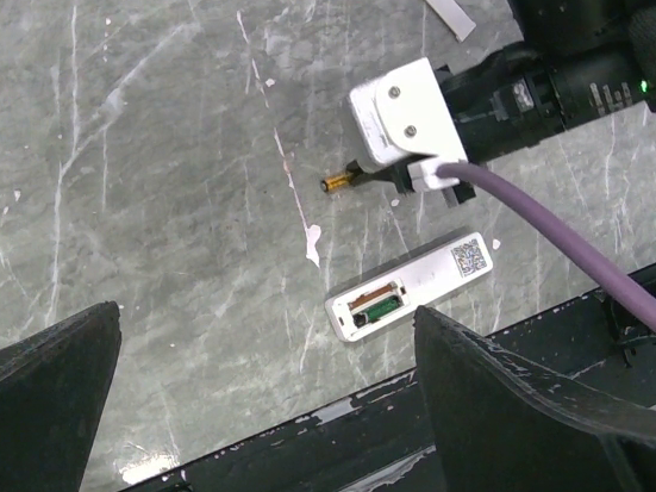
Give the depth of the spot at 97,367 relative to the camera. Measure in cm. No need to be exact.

13 centimetres

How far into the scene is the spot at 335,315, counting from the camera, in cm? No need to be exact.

39 centimetres

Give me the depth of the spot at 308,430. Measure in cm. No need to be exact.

38 centimetres

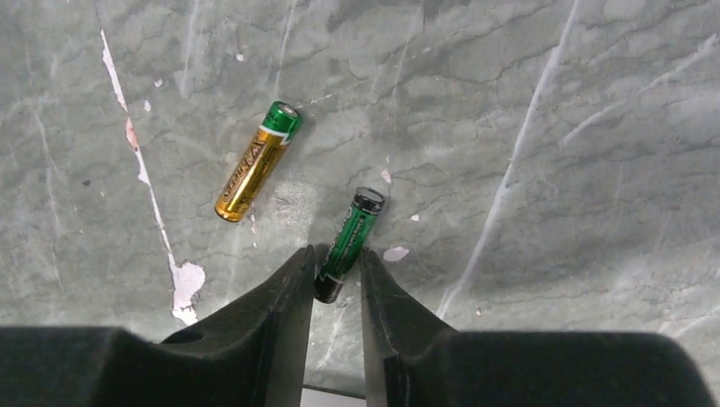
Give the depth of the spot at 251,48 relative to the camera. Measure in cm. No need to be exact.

13 centimetres

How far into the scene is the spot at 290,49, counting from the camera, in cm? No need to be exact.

13 centimetres

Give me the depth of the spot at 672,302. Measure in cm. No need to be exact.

15 centimetres

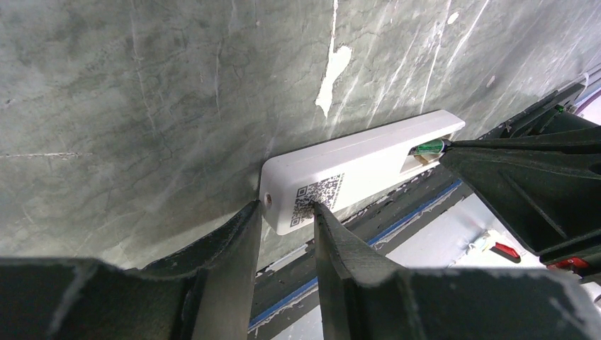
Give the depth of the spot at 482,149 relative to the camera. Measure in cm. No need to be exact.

19 centimetres

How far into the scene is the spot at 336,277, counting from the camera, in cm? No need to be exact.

6 centimetres

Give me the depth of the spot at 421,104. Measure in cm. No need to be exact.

20 centimetres

